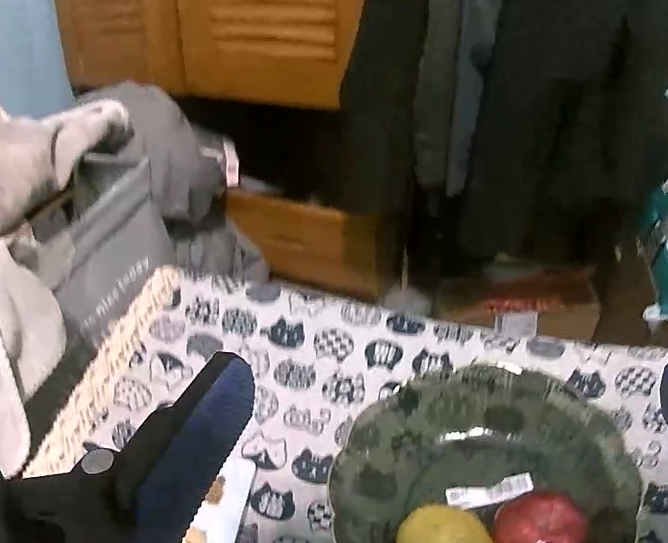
From where this photo was taken, how far away is the spot at pixel column 583, row 531?
=> 29.5 cm
What's the distance to the spot at pixel column 145, row 497 from the camera position?
=> 7.4 cm
Please compute the straight-line distance between the spot at pixel column 392, row 76 and the spot at pixel column 145, row 497.
=> 62.5 cm
Is the spot at pixel column 392, row 76 located more distant from the camera compared to the spot at pixel column 511, row 372?
=> Yes
Between the spot at pixel column 574, row 65 and the spot at pixel column 425, row 121, how much farther out is the latter?
=> 13.7 cm
